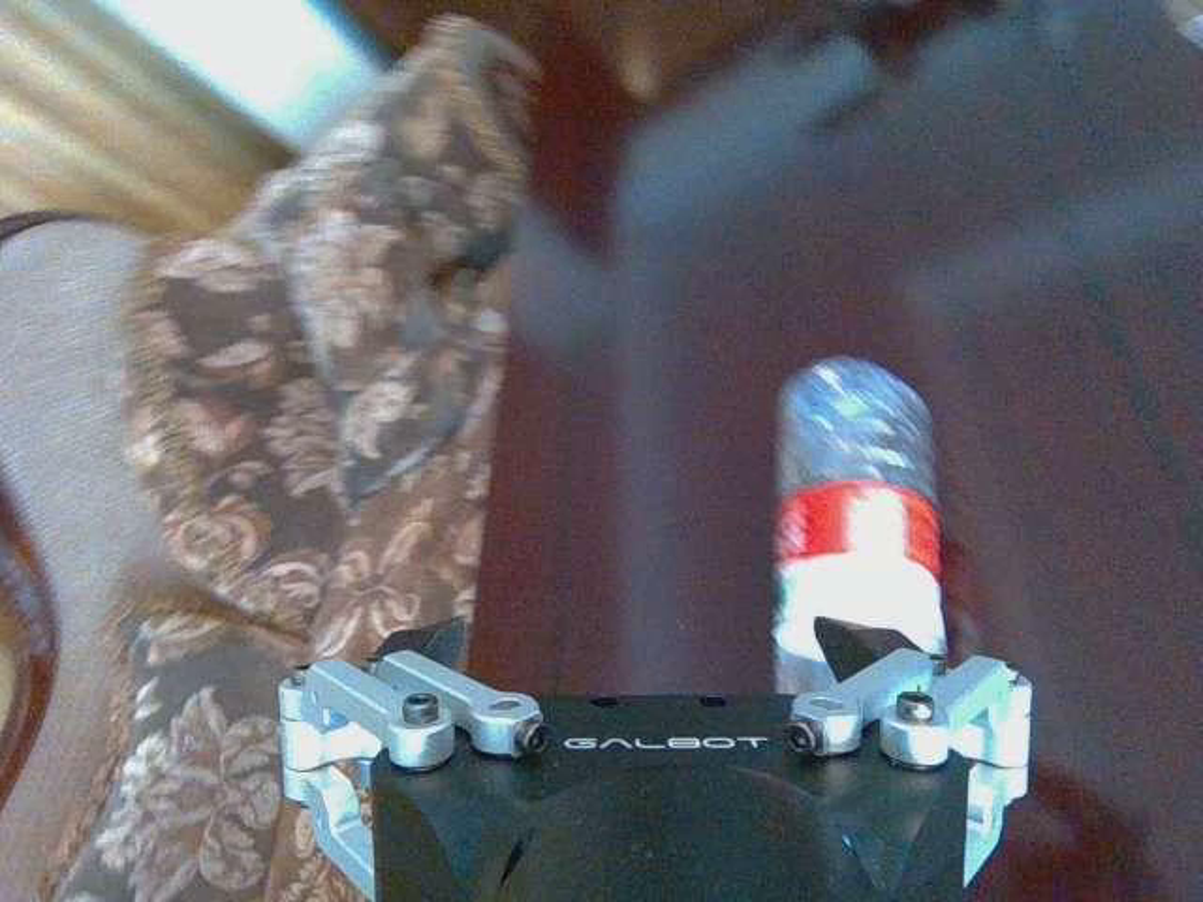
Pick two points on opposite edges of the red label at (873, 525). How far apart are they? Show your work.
Real size ≈ 6.3 cm
Endpoints: (778, 518), (939, 531)
Size in pixels = √((939 − 778)² + (531 − 518)²) = 162 px
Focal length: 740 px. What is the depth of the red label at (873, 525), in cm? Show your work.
Depth = focal length × real size ÷ size in pixels = 740 × 6.3 ÷ 162 = 28.8 cm
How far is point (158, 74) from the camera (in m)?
2.480
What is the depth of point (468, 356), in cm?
131.9
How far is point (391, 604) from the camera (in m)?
1.202
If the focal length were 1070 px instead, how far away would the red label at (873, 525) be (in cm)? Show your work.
Depth = focal length × real size ÷ size in pixels = 1070 × 6.3 ÷ 162 = 41.6 cm
